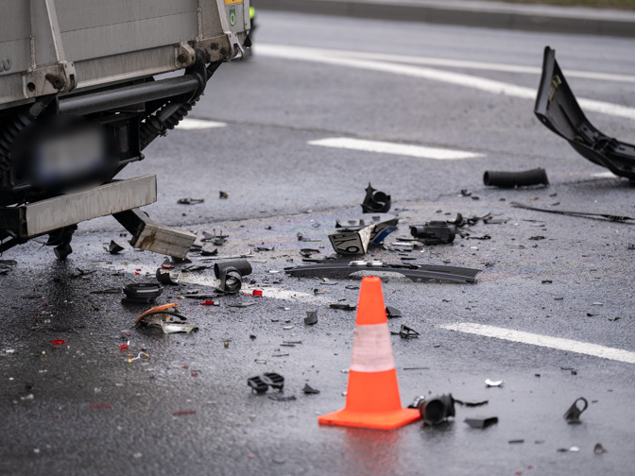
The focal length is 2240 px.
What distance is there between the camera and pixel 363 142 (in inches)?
863

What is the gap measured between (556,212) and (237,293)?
14.8ft

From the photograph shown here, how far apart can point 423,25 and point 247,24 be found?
26.8 m

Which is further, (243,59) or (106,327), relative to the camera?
(243,59)

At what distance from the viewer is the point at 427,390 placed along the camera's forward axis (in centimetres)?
968

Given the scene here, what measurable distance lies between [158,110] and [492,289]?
2.21 meters

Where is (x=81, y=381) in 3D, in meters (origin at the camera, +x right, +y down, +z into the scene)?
(-1.05, 0.64, 9.99)

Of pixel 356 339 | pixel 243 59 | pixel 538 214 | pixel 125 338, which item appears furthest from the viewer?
pixel 243 59

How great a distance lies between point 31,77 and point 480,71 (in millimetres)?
19891

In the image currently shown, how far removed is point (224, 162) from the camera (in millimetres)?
20293

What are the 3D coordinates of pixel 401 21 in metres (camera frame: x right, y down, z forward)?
(1.56, -4.05, 41.88)

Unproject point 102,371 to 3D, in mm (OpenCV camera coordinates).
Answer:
(-979, 609, 10223)

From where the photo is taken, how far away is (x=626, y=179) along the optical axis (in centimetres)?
1870

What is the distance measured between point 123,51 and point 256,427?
3618 millimetres

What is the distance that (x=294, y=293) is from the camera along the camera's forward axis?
41.5ft

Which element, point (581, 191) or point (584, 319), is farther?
point (581, 191)

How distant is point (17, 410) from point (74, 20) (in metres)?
2.66

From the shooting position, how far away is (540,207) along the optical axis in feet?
55.4

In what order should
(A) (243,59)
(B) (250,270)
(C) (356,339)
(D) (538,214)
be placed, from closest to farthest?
(C) (356,339), (B) (250,270), (D) (538,214), (A) (243,59)

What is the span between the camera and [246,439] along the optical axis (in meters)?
8.68

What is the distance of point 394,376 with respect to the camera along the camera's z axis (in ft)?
30.0

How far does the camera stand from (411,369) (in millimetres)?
10198
